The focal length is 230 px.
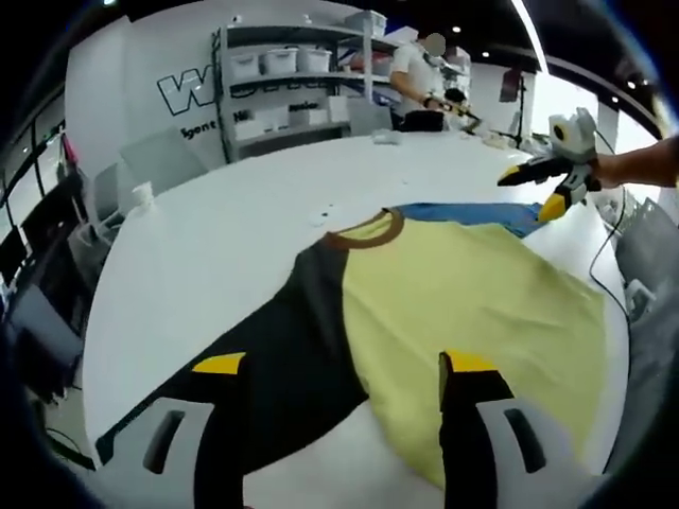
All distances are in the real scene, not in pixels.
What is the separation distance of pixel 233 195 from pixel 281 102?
2.312 meters

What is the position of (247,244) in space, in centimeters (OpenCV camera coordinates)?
(-14.4, -1.5, 31.8)

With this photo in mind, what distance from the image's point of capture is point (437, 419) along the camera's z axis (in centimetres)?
12.7

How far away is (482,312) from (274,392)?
0.218 m

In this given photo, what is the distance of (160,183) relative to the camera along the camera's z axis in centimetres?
65.9

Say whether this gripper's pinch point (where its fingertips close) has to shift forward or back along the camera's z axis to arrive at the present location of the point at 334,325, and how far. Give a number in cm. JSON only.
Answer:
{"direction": "forward", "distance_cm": 7.7}

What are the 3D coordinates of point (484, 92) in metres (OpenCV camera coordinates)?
(2.939, -3.374, 3.088)

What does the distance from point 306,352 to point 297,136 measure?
8.649ft

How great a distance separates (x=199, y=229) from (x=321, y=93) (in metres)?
2.792

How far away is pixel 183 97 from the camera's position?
137.2 centimetres

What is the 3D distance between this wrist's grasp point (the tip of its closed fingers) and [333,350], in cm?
6.6

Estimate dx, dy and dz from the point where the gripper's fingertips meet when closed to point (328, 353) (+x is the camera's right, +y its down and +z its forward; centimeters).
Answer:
(-1.0, 3.4, 5.5)

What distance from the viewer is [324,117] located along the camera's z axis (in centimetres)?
200.9

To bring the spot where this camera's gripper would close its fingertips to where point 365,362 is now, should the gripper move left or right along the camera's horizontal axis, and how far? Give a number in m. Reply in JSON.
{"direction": "right", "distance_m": 0.021}

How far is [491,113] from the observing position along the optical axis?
123.76 inches

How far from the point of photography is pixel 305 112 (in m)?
1.952

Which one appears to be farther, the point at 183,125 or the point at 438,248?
the point at 183,125

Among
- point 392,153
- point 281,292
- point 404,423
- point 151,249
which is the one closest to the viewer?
point 404,423

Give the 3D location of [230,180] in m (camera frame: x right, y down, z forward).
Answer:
(-0.327, -0.213, 0.570)

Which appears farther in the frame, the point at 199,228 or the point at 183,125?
the point at 183,125

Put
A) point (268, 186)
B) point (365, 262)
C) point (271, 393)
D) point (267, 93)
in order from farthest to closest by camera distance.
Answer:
point (267, 93), point (268, 186), point (365, 262), point (271, 393)

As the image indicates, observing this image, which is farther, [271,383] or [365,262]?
[365,262]

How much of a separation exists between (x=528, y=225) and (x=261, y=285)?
1.638 ft

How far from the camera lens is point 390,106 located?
3005 millimetres

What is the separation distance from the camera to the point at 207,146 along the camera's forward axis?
1827 mm

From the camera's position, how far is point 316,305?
8.57 inches

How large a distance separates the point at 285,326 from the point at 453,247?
241 millimetres
